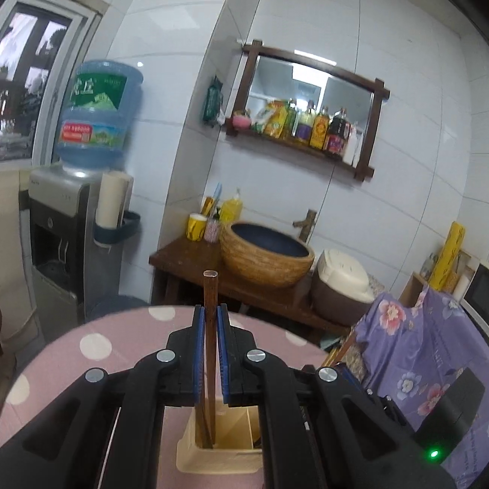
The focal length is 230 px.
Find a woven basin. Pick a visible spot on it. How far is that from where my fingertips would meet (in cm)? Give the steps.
Where the fingertips would meet: pixel (210, 312), depth ≈ 13.1 cm
Woven basin: pixel (267, 257), depth ≈ 73.7 cm
Forward = object depth - fingertip depth = 73.7 - 13.1 = 60.6 cm
Right of the fingertips ≈ 18.5 cm
Down from the fingertips ≈ -2.0 cm
Straight-line distance = sqrt(forward^2 + right^2 + down^2) = sqrt(60.6^2 + 18.5^2 + (-2.0)^2) = 63.4 cm
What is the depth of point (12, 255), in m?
0.68
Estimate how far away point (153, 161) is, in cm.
78.3
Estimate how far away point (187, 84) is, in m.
0.65
